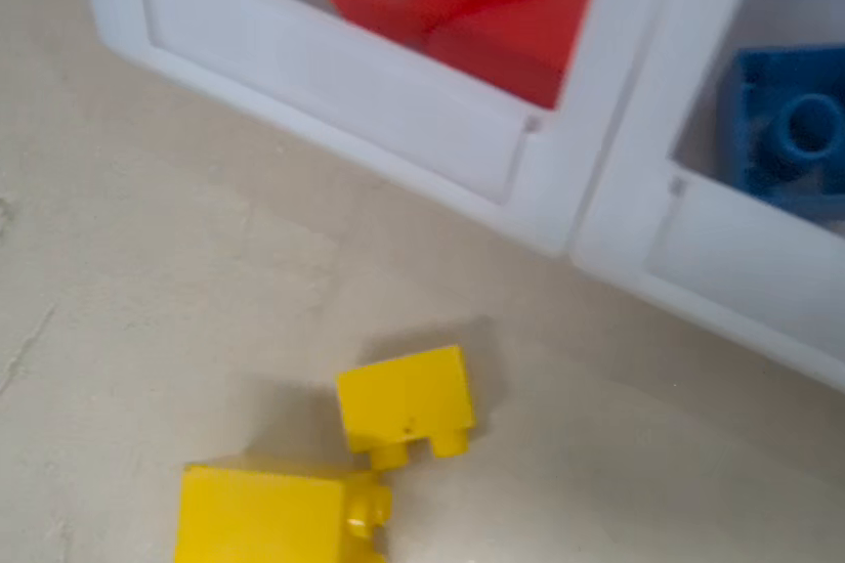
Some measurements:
(1) A vertical line starts at the photo's centre and slides sideways. To reach a side edge without ever crossing the large yellow lego near 264,551, which way should it slide, right or left?
A: left
B: right
Solution: B
(2) Hit the large yellow lego near 264,551 sideways toward the farthest side edge of the frame. Which way is that, right or left?
A: left
B: right
Solution: B
